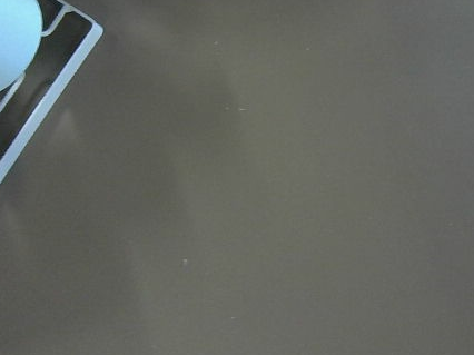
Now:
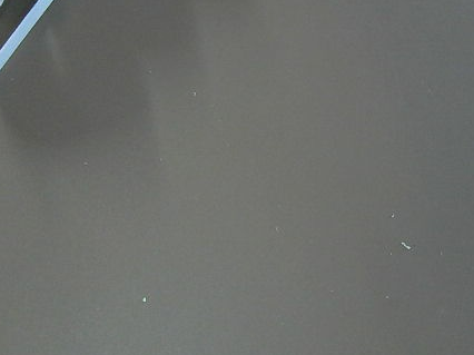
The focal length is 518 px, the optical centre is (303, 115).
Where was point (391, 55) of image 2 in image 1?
[399, 188]
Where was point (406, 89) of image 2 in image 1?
[422, 225]
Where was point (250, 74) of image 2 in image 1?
[245, 229]
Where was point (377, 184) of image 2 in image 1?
[407, 340]
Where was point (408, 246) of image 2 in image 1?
out of view
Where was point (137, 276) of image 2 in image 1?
out of view
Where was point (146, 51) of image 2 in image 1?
[122, 218]
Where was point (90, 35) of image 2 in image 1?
[55, 206]
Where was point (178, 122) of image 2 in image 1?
[167, 298]
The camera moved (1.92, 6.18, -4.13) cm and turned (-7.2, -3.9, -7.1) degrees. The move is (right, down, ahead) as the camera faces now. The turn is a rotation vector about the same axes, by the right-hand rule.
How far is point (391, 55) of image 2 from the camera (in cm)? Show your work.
Match in image 1: (399, 188)
Lens distortion: small
With the camera's turn undone = (399, 188) rotated by (7.2, 3.9, 7.1) degrees = (429, 137)
Disparity in y = 137 - 55 = 82 px
Pixels from centre = 137 - 115 = 22 px
Depth = (focal length · move down - pixels from centre · move ahead) / disparity = (518 · 6.18 - 22 · (-4.13)) / 82 = (3201.24 - (-90.86)) / 82 = 3292.1 / 82 = 40.1 cm
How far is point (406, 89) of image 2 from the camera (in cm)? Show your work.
Match in image 1: (422, 225)
Lens distortion: small
With the camera's turn undone = (422, 225) rotated by (7.2, 3.9, 7.1) degrees = (446, 176)
Disparity in y = 176 - 89 = 87 px
Pixels from centre = 176 - 115 = 61 px
Depth = (focal length · move down - pixels from centre · move ahead) / disparity = (518 · 6.18 - 61 · (-4.13)) / 87 = (3201.24 - (-251.93)) / 87 = 3453.17 / 87 = 39.7 cm
